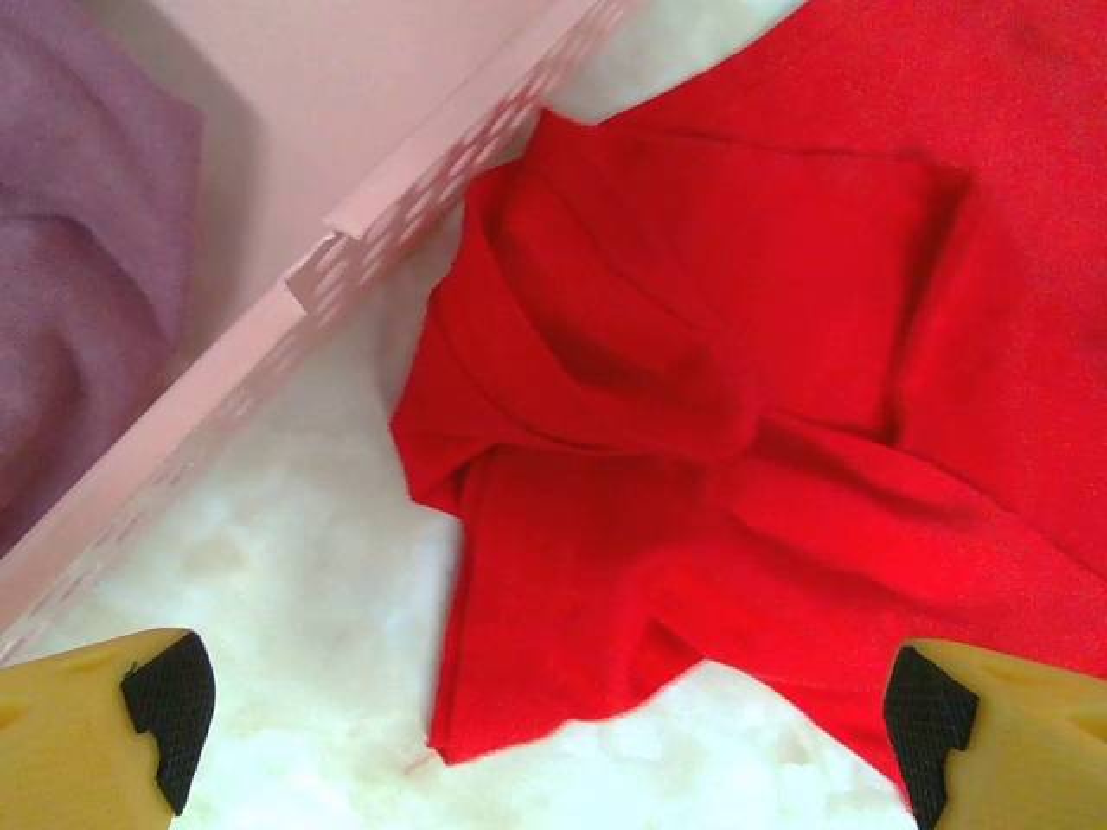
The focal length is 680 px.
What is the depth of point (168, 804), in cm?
8.6
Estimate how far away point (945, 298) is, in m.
0.231
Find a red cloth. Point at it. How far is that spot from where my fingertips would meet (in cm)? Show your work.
Where the fingertips would meet: at (547, 669), depth ≈ 9.4 cm
Red cloth: at (755, 402), depth ≈ 19.8 cm
Forward = object depth − fingertip depth = 19.8 − 9.4 = 10.4 cm
Right of the fingertips ≈ 6.1 cm
Down from the fingertips ≈ -4.0 cm
Total distance = √(forward² + right² + down²) = √(10.4² + 6.1² + (-4.0)²) = 12.7 cm
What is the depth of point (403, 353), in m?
0.182
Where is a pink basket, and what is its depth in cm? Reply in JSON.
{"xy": [409, 94], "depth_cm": 19.2}
